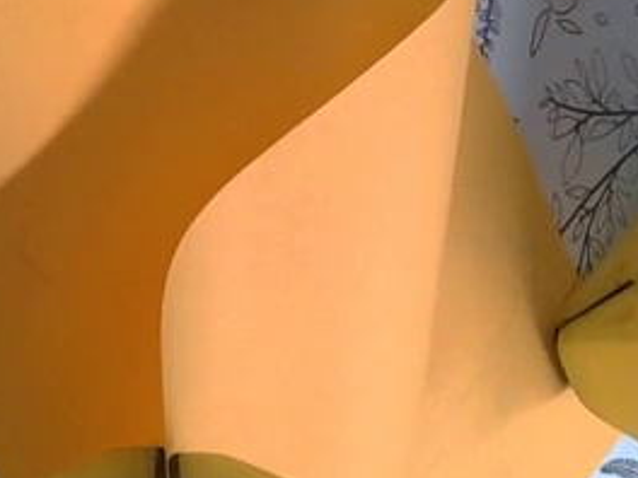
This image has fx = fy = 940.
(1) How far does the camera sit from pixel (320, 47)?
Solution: Somewhere near 124 millimeters.
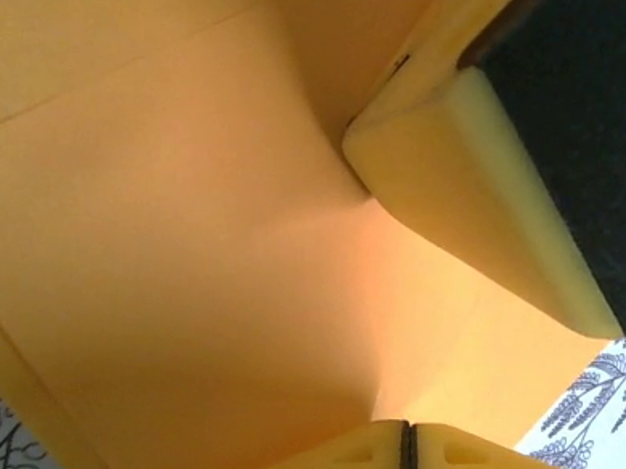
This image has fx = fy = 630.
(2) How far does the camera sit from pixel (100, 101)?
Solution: Somewhere near 73 millimeters.
